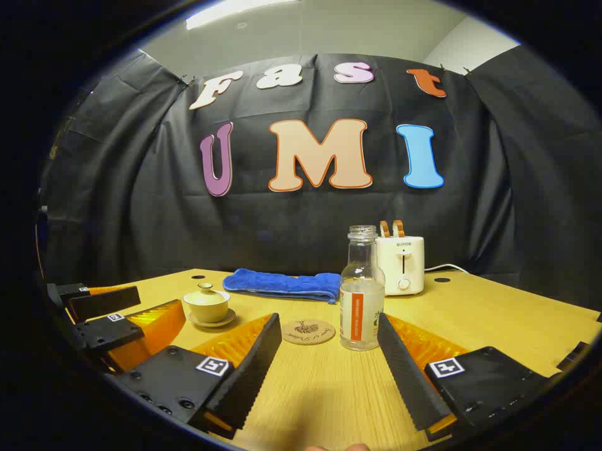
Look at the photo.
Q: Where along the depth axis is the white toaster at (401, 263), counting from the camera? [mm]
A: 456 millimetres
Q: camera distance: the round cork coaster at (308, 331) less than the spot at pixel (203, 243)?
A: yes
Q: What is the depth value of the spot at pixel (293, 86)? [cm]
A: 73.4 centimetres
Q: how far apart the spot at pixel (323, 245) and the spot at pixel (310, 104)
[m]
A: 0.687 metres
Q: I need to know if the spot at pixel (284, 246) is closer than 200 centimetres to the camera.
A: yes
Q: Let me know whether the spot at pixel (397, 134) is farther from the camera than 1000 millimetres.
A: no
